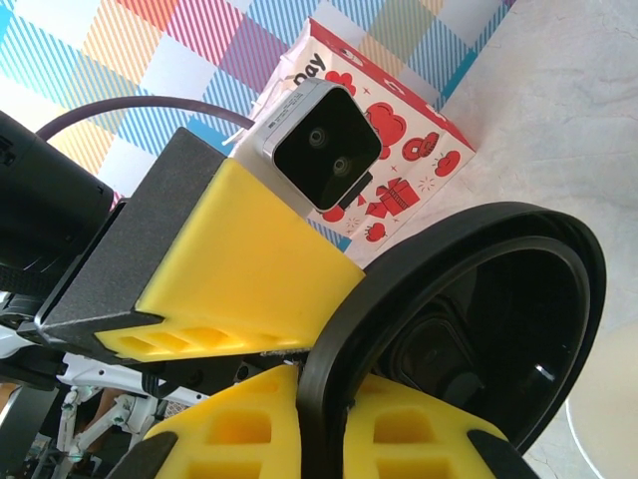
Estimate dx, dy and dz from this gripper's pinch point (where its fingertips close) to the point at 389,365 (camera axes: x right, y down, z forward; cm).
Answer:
(1.7, -0.4, 0.5)

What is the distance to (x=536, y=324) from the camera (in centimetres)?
11.0

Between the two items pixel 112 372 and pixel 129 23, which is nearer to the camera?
pixel 112 372

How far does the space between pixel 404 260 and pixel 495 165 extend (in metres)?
0.473

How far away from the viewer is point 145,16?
0.562m

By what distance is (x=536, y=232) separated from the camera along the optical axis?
8.2cm

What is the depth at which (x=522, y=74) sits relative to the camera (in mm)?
513

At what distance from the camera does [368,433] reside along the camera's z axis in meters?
0.062

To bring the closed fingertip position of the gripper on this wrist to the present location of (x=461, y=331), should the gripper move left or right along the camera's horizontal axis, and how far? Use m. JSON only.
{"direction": "right", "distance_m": 0.039}

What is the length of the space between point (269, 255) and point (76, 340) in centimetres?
6.0

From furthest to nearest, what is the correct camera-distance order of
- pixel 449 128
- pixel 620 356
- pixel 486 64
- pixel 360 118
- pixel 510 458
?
pixel 486 64 > pixel 449 128 > pixel 620 356 > pixel 360 118 > pixel 510 458

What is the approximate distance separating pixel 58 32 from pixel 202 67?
199mm

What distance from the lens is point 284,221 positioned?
0.076m

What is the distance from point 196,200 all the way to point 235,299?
0.022 metres

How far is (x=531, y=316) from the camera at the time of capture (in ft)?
0.359

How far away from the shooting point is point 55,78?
0.570 m

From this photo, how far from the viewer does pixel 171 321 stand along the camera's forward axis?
72 millimetres

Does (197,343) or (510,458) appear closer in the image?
(510,458)

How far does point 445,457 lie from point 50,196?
0.172 metres

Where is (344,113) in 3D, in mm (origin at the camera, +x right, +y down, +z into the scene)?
(12, -53, 162)

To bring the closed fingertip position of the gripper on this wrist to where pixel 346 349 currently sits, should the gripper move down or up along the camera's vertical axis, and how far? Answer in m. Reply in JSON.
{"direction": "up", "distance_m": 0.017}

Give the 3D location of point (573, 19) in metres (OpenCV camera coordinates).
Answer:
(0.318, -0.272, 0.477)

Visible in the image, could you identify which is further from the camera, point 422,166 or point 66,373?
point 422,166

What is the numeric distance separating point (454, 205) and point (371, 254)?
16.6 cm

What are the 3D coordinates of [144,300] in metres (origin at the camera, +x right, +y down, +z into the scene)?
(-0.031, 0.011, 0.070)

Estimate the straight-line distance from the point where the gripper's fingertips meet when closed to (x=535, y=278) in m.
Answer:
0.062

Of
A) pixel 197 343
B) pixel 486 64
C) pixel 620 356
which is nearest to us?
pixel 197 343
